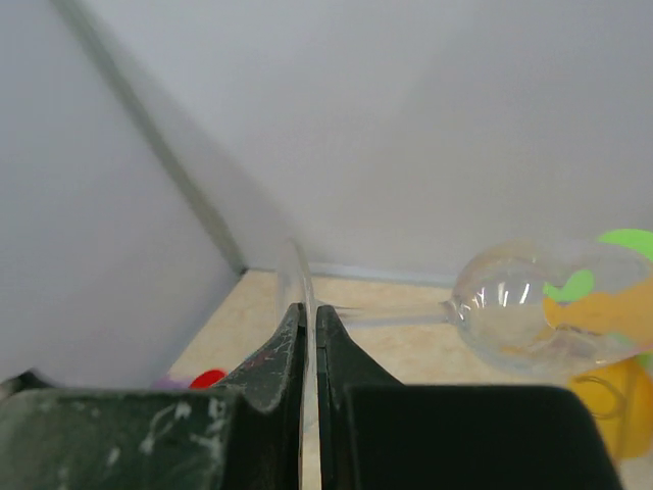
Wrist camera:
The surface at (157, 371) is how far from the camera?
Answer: around 98.5 cm
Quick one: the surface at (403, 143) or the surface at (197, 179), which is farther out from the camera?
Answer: the surface at (197, 179)
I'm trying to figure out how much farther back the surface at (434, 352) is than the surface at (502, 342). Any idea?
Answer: around 58.7 cm
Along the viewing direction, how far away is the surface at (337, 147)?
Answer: around 82.0 cm
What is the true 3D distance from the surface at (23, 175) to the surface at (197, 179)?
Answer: around 41.1 cm
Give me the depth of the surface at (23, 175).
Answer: around 79.8 cm
